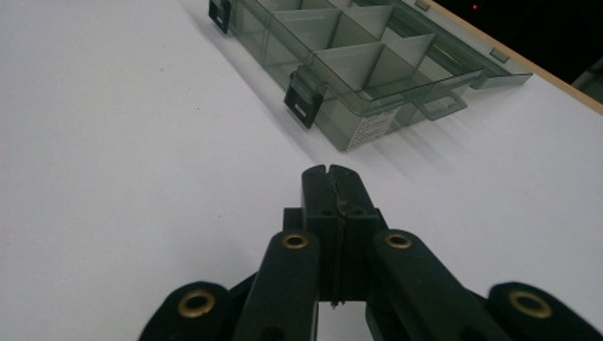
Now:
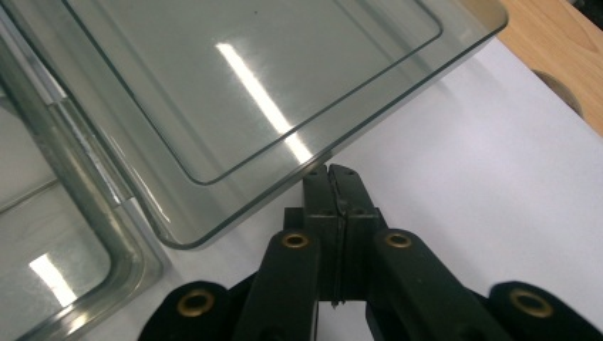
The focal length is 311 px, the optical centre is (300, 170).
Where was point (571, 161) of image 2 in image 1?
[579, 111]
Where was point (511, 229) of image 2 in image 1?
[563, 124]
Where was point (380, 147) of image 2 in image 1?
[502, 93]
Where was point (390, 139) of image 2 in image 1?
[505, 92]
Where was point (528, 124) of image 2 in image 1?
[556, 98]
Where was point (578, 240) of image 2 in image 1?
[592, 133]
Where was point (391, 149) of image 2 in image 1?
[507, 95]
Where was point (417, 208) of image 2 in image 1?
[524, 112]
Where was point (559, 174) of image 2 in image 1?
[576, 114]
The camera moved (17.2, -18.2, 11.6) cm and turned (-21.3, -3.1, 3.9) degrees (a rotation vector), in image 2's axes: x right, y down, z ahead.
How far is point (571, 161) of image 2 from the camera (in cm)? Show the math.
Match in image 1: (579, 111)
Lens distortion: small
With the camera's turn undone = (579, 111) rotated by (21.3, 3.1, -3.9) degrees = (656, -59)
Parallax in y = -59 - 161 = -220 px
Pixels from centre = -59 - 170 = -229 px
Depth = (focal length × move down - pixels from centre × move ahead) / parallax = (311 × (-18.2) - (-229) × 11.6) / (-220) = (-5660.2 - (-2656.4)) / (-220) = -3003.8 / (-220) = 13.7 cm
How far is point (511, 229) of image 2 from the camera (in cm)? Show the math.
Match in image 1: (563, 124)
Lens distortion: small
With the camera's turn undone = (563, 124) rotated by (21.3, 3.1, -3.9) degrees = (630, -38)
Parallax in y = -38 - 229 = -267 px
Pixels from centre = -38 - 170 = -208 px
Depth = (focal length × move down - pixels from centre × move ahead) / parallax = (311 × (-18.2) - (-208) × 11.6) / (-267) = (-5660.2 - (-2412.8)) / (-267) = -3247.4 / (-267) = 12.2 cm
